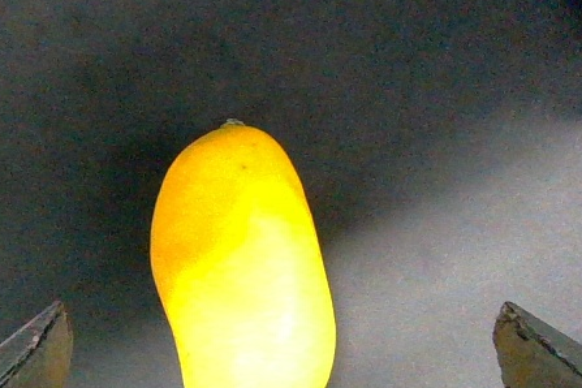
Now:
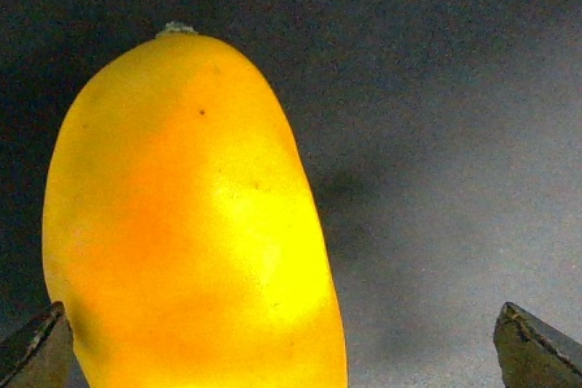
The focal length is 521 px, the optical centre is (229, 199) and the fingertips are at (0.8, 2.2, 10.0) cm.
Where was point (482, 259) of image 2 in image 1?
[435, 272]
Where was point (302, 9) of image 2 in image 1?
[318, 111]
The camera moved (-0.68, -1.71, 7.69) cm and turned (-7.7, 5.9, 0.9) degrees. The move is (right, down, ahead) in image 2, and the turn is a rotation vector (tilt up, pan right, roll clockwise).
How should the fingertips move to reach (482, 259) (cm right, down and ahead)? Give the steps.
Same point in image 1: (435, 272)
Lens distortion: small
Corrected for the turn = (435, 272) rotated by (7.7, -5.9, -0.9) degrees = (374, 197)
Parallax in x = 374 - 482 = -108 px
Pixels from centre = 374 - 229 = 145 px
Depth = (focal length · move right - pixels from centre · move ahead) / parallax = (521 · (-0.68) - 145 · 7.69) / (-108) = (-354.28 - 1115.05) / (-108) = -1469.33 / (-108) = 13.6 cm
Right of the camera = (x - centre x) · depth / focal length = (482 - 229) · 13.6 / 521 = 6.6 cm
Down from the camera = (y - centre y) · depth / focal length = (259 - 199) · 13.6 / 521 = 1.6 cm
From the fingertips = (right, down, depth) - fingertips = (6.6, 1.6, 13.6) - (0.8, 2.2, 10.0) = (5.8, -0.6, 3.6) cm
Would the fingertips close on that exact spot? no
